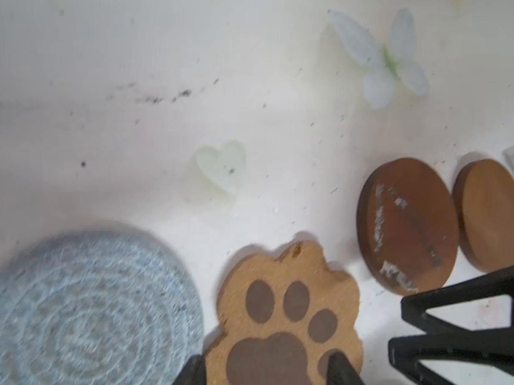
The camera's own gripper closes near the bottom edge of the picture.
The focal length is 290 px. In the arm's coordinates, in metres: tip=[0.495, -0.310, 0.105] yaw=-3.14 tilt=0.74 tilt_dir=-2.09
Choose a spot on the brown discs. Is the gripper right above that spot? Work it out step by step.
Brown discs: pixel (407, 225)
Spot straight below the gripper: (206, 324)
Gap right in the picture ≈ 0.160 m
Gap up in the picture ≈ 0.059 m
Picture right, in the arm's axes = (cos(yaw), sin(yaw)) = (cos(-3.14), sin(-3.14)) = (-1.000, -0.002)
Picture up, in the arm's axes = (-sin(yaw), cos(yaw)) = (0.002, -1.000)
Move = gap right × picture right + gap up × picture up = 0.160 × (-1.000, -0.002) + 0.059 × (0.002, -1.000) = (-0.160, -0.059) m
New position = tip + move = (0.495, -0.310) + (-0.160, -0.059) = (0.335, -0.369) m
Length of the move = √((-0.160)² + (-0.059)²) = 0.171 m
Lined up (within 0.02 m)? 0.171 ≥ 0.02, so no
